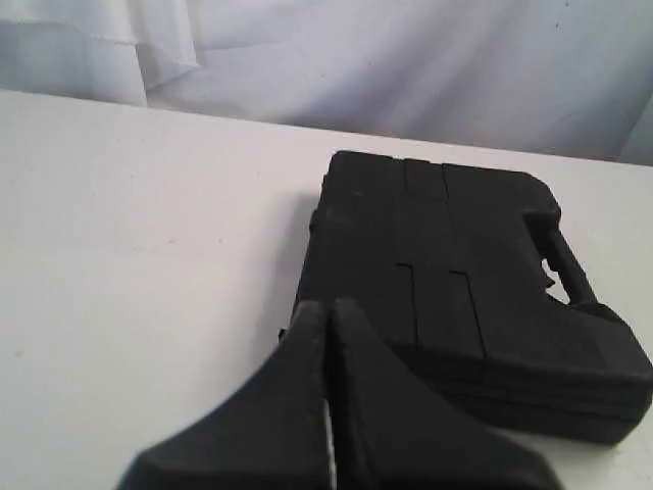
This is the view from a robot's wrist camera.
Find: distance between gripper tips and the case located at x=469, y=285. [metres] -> 0.224 metres
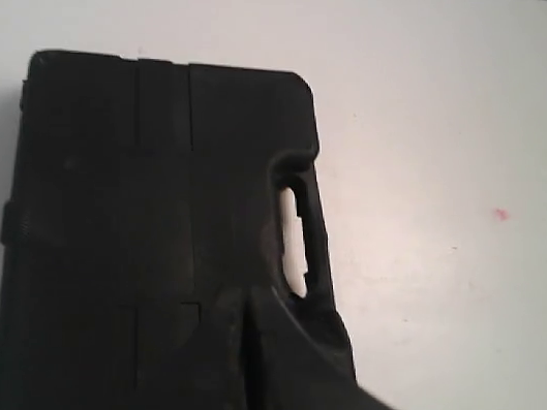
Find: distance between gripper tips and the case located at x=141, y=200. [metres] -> 0.214 metres
